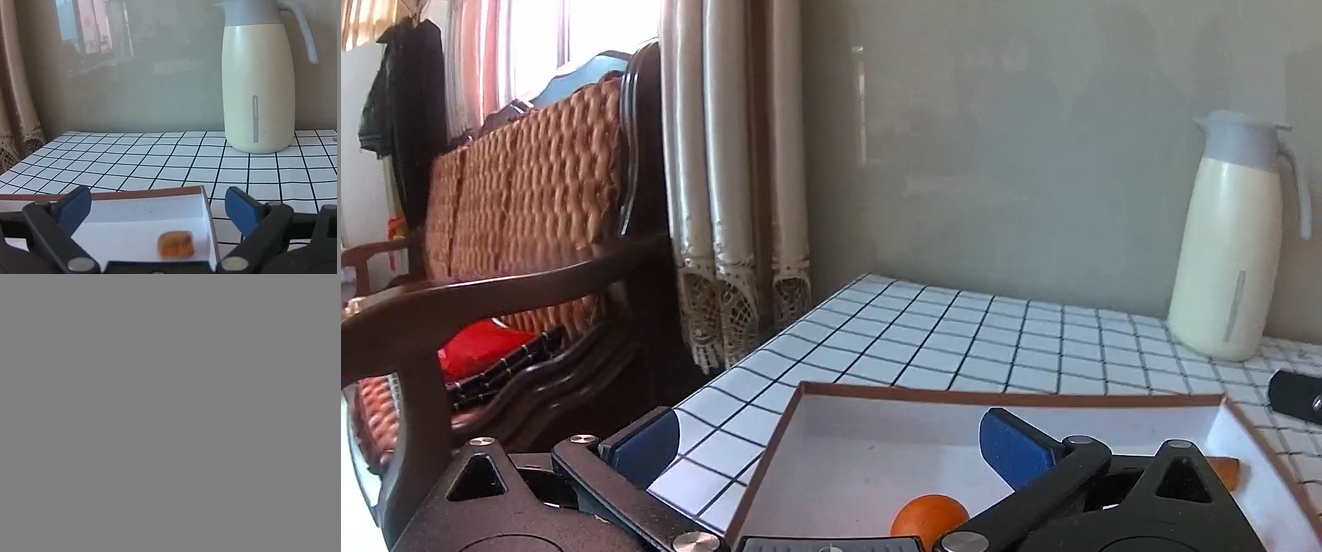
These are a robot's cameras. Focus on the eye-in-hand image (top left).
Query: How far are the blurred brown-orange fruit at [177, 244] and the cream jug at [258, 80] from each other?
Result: 27.7 cm
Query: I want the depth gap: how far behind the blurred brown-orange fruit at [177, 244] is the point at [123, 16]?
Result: 30.4 cm
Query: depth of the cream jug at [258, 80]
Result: 38.4 cm
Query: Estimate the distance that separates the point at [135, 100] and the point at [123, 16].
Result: 19.6 cm
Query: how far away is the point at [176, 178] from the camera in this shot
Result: 40.0 cm
